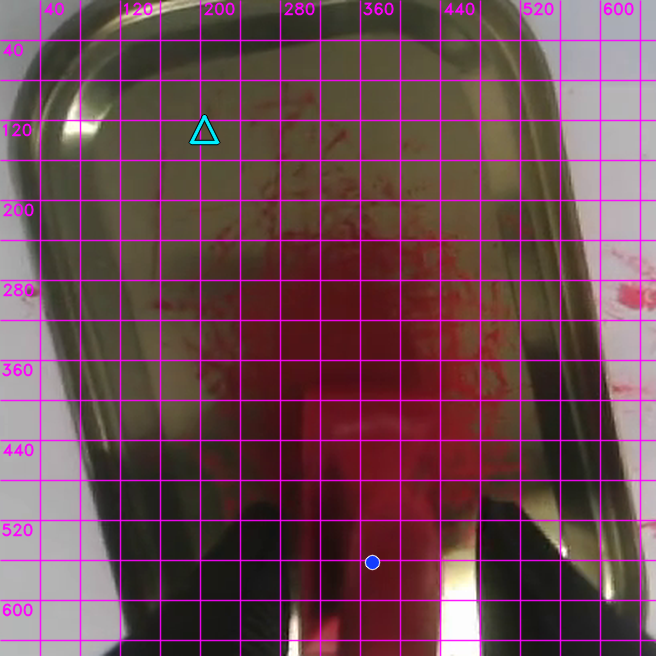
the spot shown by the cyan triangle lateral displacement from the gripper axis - Left 29 mm
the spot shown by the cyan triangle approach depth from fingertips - 36 mm
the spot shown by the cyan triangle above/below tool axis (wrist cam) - Up 60 mm
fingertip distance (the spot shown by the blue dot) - 22 mm
